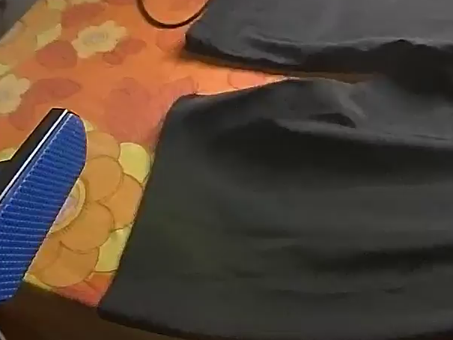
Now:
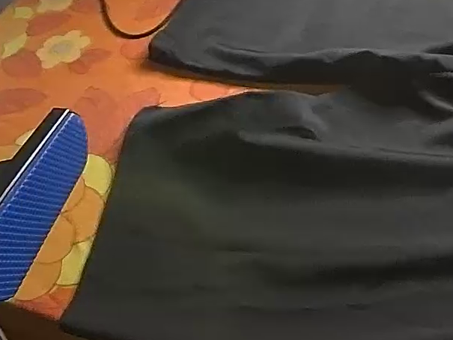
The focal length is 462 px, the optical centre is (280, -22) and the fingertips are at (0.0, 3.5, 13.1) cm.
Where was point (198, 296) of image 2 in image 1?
[236, 281]
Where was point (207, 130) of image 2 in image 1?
[245, 118]
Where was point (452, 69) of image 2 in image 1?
out of view
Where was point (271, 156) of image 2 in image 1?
[308, 142]
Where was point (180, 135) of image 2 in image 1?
[218, 123]
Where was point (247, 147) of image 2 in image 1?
[285, 134]
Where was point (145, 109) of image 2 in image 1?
[183, 98]
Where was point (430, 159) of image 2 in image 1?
out of view
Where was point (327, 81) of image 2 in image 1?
[363, 69]
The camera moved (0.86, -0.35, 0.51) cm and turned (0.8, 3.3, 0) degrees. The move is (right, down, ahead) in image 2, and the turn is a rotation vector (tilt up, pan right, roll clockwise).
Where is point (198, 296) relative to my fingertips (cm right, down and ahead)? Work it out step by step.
Match in image 1: (236, 281)
Lens distortion: too large to triangulate
Depth ≈ 21.6 cm
Right of the camera ≈ -4.7 cm
Down from the camera ≈ 18.2 cm
From the fingertips = (right, down, depth) − fingertips = (-4.7, 18.2, 21.6) − (0.0, 3.5, 13.1) = (-4.7, 14.7, 8.5) cm
Between the fingers? no
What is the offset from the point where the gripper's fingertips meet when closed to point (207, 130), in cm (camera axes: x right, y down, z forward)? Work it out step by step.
Match in image 1: (245, 118)
Lens distortion: too large to triangulate
Depth ≈ 30.9 cm
Right of the camera ≈ -5.1 cm
Down from the camera ≈ 10.7 cm
From the fingertips = (right, down, depth) − fingertips = (-5.1, 10.7, 30.9) − (0.0, 3.5, 13.1) = (-5.1, 7.2, 17.8) cm
Between the fingers? no
